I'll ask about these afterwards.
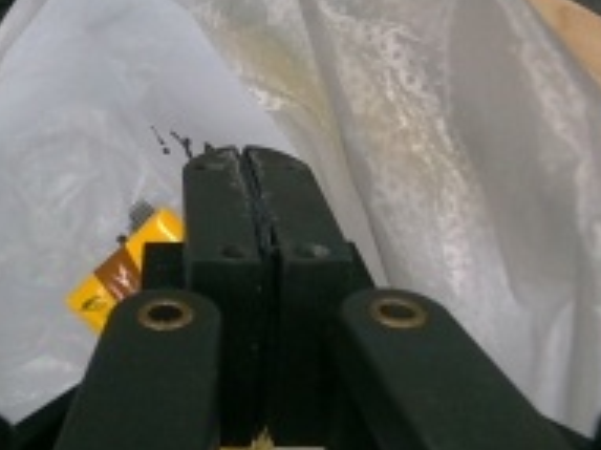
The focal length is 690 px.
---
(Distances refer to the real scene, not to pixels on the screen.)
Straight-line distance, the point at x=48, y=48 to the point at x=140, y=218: 12.2 centimeters.
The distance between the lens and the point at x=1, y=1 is 15.6 centimeters.
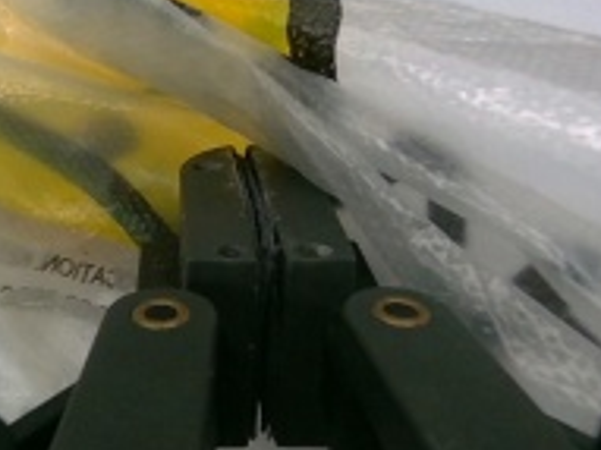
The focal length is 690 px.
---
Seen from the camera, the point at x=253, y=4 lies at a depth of 10.2 centimeters.
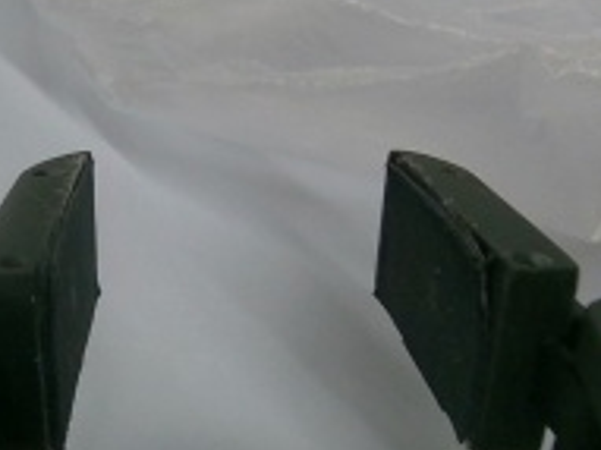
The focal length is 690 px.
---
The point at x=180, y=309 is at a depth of 13.9 centimeters.
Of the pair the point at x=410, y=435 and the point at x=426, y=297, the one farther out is the point at x=410, y=435.
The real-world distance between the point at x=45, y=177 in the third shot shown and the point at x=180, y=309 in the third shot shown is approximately 5.7 centimeters.
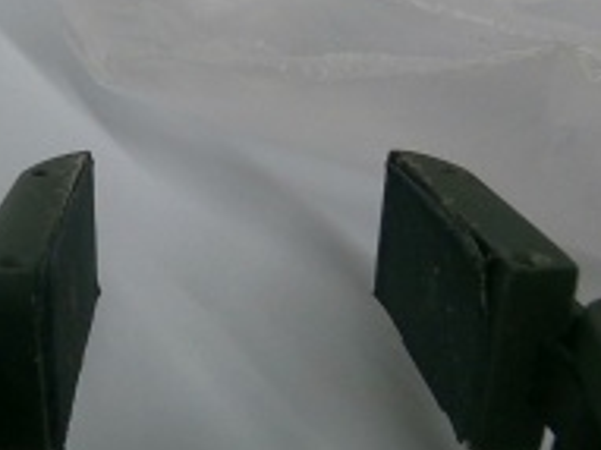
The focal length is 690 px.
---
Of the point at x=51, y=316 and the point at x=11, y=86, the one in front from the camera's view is the point at x=51, y=316.
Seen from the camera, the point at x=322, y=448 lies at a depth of 11.7 centimeters.
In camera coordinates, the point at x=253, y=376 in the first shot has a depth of 8.2 centimeters.
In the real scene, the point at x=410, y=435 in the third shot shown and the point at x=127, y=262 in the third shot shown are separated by 6.6 centimeters, point to point.
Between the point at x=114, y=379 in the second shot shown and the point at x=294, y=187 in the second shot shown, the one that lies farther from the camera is the point at x=294, y=187 in the second shot shown.
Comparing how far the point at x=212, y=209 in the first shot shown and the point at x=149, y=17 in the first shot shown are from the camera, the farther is the point at x=149, y=17 in the first shot shown.
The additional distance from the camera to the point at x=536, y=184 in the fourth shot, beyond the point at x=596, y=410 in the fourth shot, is 6.5 centimeters.
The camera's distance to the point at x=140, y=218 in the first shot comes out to 31.0 centimeters.
